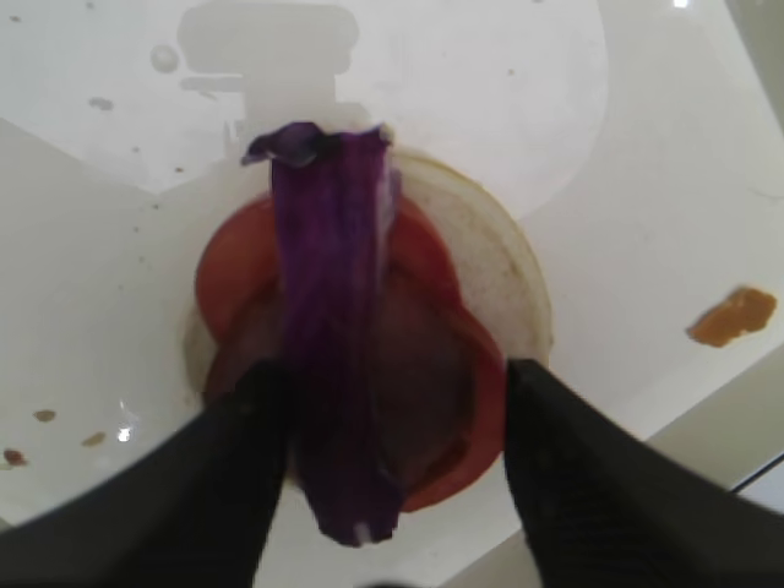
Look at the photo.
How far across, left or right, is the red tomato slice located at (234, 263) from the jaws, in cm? left: 3.4cm
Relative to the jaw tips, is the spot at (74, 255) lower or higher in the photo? higher
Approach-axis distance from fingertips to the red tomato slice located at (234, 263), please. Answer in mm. 15mm
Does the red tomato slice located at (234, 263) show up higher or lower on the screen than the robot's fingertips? higher
